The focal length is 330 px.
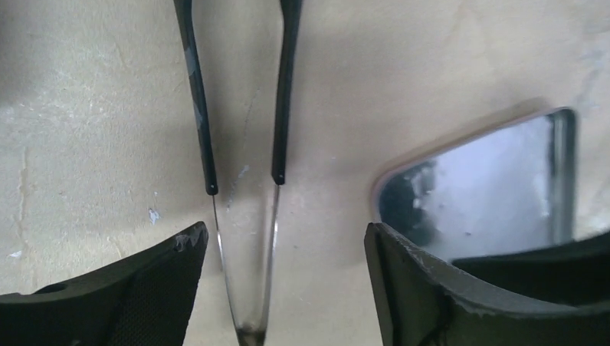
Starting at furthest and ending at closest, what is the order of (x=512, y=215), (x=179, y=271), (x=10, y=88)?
(x=512, y=215) > (x=10, y=88) > (x=179, y=271)

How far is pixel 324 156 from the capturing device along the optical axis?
0.207 metres

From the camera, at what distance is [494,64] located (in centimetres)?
23.5

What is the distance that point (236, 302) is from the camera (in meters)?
0.210

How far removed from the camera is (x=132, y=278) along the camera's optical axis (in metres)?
0.083

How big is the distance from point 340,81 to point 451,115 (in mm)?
91

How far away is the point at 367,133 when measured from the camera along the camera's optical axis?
0.699ft

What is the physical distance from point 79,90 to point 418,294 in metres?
0.170

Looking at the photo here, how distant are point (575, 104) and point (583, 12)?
2.82 inches

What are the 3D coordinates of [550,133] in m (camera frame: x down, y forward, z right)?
(-0.032, 0.267, 0.204)

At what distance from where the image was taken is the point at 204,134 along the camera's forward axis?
17.8cm

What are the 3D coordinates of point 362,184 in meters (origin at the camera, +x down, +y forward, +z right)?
(0.008, 0.221, 0.038)

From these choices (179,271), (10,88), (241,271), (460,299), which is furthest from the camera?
(241,271)

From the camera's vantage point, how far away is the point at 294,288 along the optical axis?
22.2 centimetres

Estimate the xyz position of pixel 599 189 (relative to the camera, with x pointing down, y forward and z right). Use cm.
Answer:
(1.6, 31.2, 28.7)

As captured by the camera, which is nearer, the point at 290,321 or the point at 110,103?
the point at 110,103

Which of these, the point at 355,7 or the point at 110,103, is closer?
the point at 110,103

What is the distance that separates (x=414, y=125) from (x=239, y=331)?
18.0 cm

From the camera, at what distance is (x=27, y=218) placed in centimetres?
16.1

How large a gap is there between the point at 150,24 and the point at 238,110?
0.058m

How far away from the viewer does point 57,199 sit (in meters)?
0.164

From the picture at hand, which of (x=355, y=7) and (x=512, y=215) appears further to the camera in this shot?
(x=512, y=215)

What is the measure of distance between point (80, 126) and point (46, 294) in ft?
0.387
